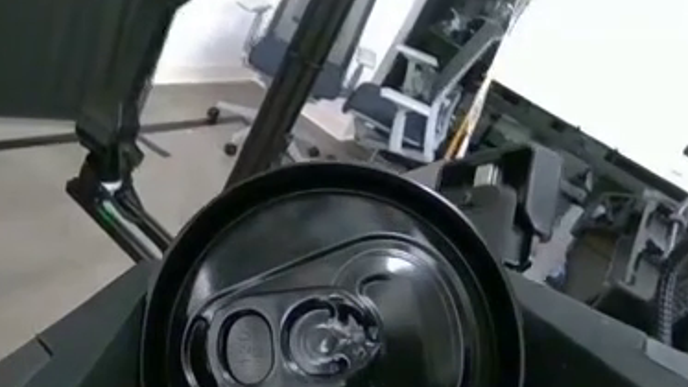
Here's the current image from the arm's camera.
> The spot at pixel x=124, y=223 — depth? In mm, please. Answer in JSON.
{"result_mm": 876}
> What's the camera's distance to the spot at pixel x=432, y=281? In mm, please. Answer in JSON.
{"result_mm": 92}
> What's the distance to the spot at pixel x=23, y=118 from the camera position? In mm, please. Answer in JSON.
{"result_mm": 2528}
